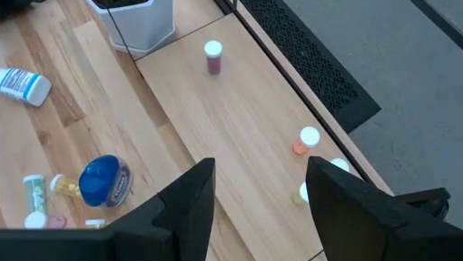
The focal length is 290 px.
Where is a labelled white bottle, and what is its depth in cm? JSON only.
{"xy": [22, 85], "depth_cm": 48.1}
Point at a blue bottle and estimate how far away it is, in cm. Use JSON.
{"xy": [106, 175], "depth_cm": 38.7}
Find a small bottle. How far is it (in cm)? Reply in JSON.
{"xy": [308, 141], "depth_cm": 39.7}
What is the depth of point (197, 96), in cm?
47.7
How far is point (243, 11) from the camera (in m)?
0.590
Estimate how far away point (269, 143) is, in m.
0.452
